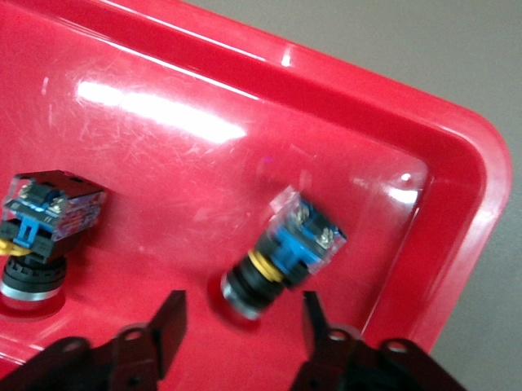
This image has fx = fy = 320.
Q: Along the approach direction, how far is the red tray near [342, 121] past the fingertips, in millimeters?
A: 15 millimeters
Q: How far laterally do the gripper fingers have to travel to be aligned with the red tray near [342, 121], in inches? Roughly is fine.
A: Right by 2 inches
